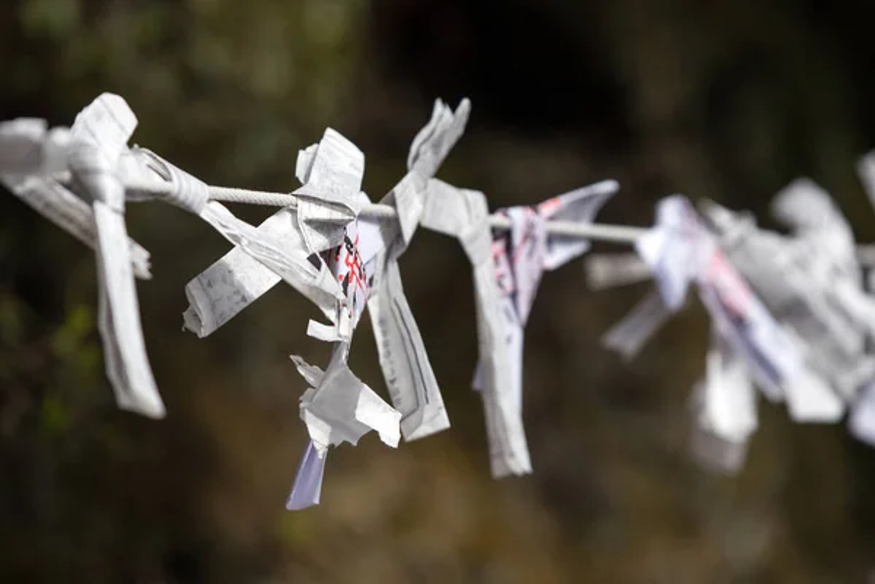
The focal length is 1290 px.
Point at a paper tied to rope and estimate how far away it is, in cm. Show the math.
Pixel: (391, 289)
Edge pixels: (406, 438), (438, 100)
Apparent size = √((438 − 406)² + (438 − 100)²) = 340 px
Physical size ≈ 11.2 cm
Depth = focal length × physical size ÷ apparent size = 1290 × 11.2 ÷ 340 = 42.5 cm
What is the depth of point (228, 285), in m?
0.376
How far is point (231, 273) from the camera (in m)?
0.377
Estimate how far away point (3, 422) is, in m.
0.627
